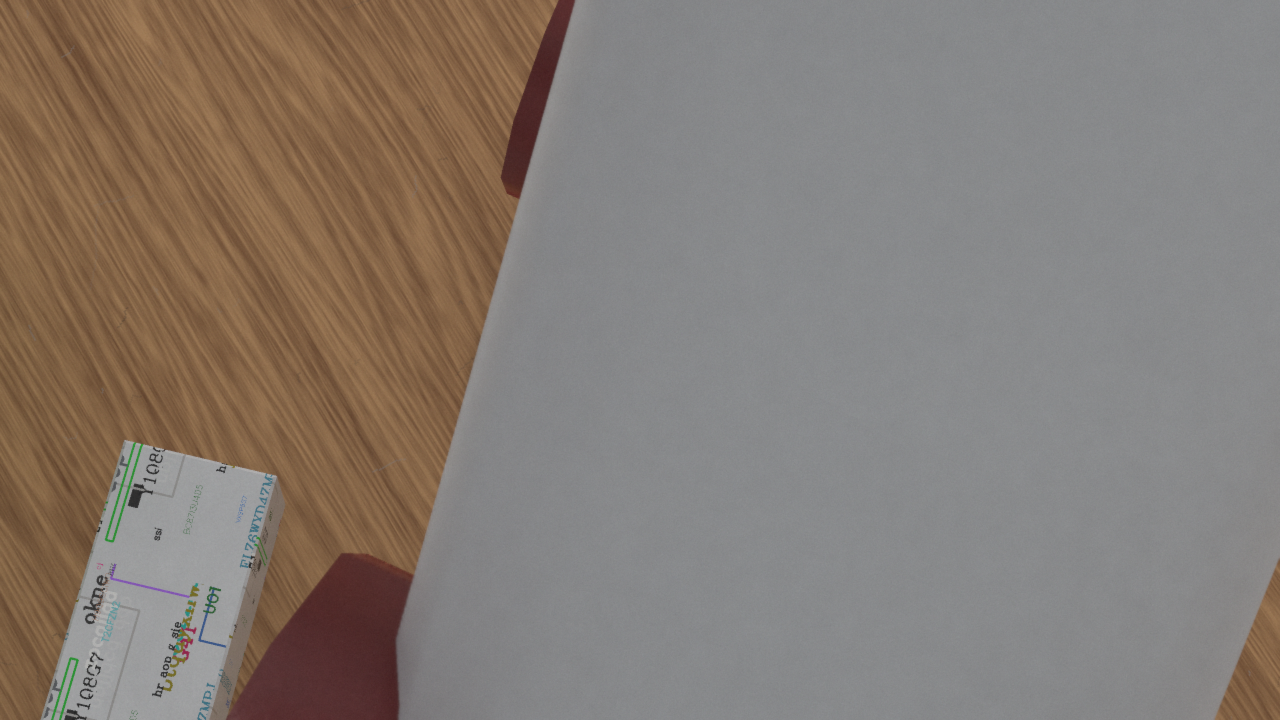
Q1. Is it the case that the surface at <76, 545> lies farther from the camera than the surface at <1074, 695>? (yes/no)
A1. yes

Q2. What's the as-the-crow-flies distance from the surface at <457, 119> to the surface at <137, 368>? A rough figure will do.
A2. I'd say 12 cm.

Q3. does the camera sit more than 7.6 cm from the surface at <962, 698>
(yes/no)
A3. yes

